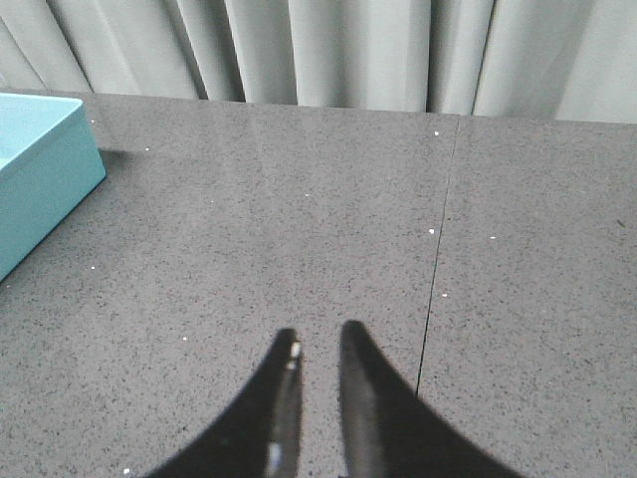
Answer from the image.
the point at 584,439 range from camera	34.1 cm
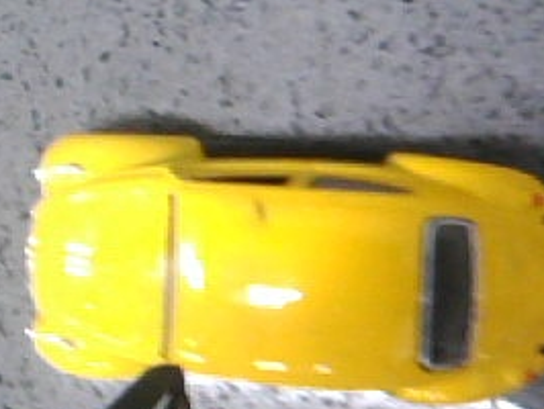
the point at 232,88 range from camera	21.3 cm
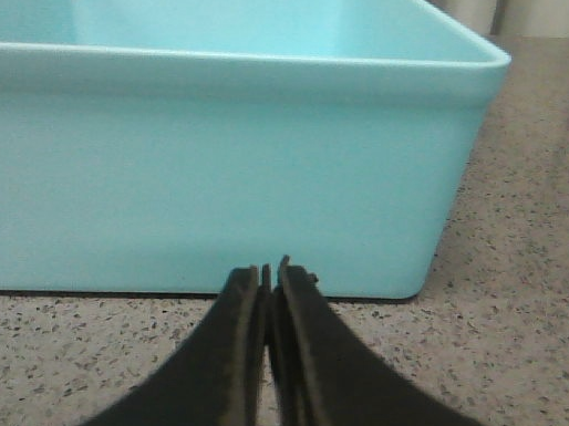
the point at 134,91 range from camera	16.5 cm
